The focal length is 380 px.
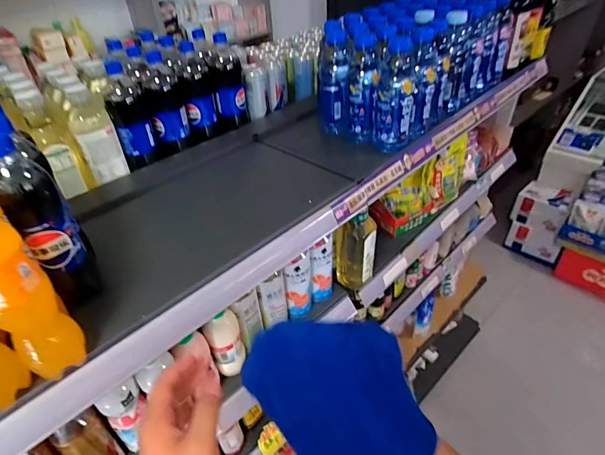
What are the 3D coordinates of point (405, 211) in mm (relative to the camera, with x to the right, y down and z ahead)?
(271, -44, 1026)

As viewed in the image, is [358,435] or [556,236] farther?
[556,236]

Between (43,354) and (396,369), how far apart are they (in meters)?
0.380

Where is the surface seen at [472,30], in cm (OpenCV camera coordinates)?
(35.2, -41.2, 81.8)

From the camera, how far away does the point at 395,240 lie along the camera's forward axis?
3.289ft

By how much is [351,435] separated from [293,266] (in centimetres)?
36.9

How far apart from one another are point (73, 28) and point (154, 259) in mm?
1556

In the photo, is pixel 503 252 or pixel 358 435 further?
pixel 503 252

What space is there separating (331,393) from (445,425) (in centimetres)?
190.1

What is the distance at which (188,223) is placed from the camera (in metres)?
0.780

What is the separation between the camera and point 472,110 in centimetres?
90.1

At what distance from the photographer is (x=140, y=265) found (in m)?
0.726

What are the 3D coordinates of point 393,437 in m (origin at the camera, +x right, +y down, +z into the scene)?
(0.093, 0.218, 0.396)

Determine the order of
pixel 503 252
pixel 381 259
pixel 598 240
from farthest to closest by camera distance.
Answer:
pixel 503 252 > pixel 598 240 > pixel 381 259

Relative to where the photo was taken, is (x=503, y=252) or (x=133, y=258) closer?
(x=133, y=258)

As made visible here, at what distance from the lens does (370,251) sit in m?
0.822

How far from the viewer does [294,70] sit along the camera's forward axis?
103.8cm

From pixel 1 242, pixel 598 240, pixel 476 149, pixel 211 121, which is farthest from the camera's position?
pixel 598 240

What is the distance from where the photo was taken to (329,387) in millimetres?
396

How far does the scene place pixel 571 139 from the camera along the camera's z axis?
1974 mm

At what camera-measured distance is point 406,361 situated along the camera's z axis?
4.578 ft

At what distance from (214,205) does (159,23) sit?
143.0cm

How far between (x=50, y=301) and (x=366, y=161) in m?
0.603
